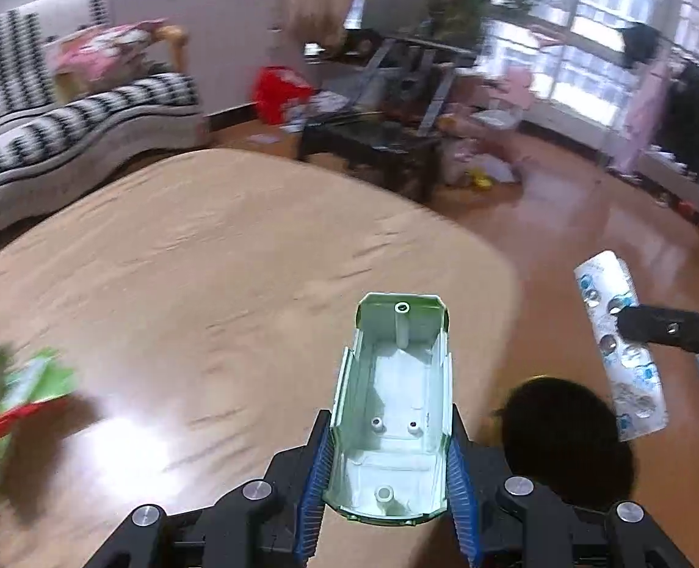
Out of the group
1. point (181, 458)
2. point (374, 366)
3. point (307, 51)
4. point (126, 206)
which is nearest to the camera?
point (374, 366)

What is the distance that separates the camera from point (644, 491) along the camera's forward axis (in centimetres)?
55.0

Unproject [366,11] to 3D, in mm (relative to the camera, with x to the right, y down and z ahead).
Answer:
(67, -1976, 2196)

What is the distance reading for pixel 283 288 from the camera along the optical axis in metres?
0.296

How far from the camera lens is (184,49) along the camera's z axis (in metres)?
0.888

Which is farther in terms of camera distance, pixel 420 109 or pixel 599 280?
pixel 420 109

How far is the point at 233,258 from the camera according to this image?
1.053 ft

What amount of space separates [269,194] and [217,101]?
179.4cm

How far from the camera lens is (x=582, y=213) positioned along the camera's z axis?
164.2 cm

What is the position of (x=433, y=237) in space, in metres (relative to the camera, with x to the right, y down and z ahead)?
(0.085, -0.049, 0.377)

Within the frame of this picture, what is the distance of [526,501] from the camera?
0.064 metres

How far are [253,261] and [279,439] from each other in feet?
0.549

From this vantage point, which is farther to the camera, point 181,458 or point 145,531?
point 181,458

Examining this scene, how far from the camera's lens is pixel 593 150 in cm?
255.4

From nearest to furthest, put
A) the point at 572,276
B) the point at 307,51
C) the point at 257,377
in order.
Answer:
the point at 257,377 < the point at 572,276 < the point at 307,51

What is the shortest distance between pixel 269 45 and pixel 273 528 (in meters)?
2.440

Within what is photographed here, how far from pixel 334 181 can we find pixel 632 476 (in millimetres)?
571

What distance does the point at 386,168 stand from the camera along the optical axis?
1.111m

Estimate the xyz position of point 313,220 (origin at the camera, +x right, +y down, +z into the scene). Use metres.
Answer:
(-0.037, -0.065, 0.380)

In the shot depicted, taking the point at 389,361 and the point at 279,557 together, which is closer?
the point at 279,557

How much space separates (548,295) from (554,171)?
1.462 m

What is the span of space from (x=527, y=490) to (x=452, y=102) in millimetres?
1605

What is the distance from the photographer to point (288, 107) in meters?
2.018
